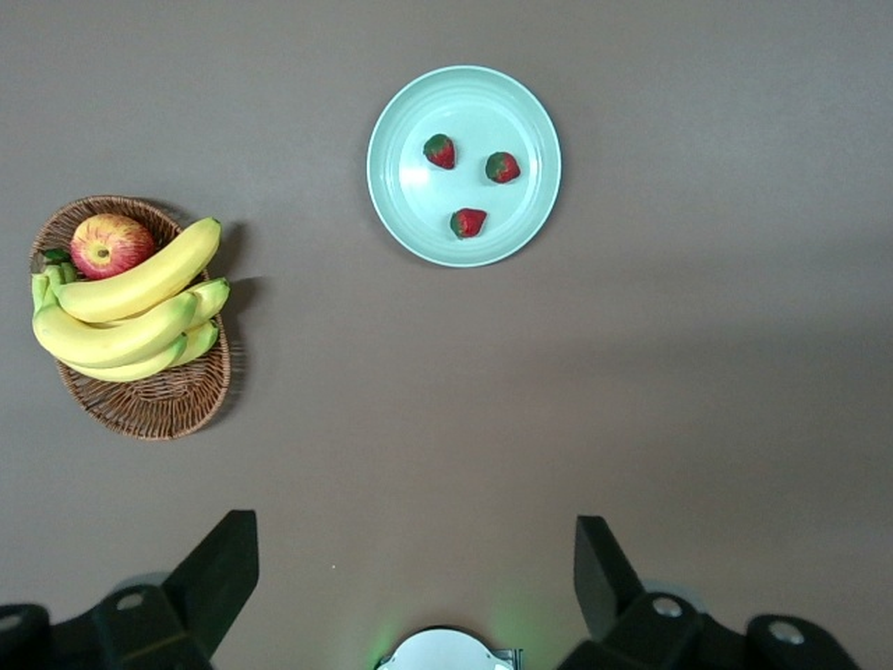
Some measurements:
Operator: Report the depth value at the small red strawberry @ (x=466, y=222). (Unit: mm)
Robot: 560 mm
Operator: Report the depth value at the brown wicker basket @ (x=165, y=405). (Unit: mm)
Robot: 642 mm
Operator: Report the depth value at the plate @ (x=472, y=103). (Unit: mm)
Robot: 556 mm
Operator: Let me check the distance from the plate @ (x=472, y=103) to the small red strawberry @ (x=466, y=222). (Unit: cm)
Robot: 12.2 cm
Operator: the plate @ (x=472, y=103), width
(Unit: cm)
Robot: 19.8 cm
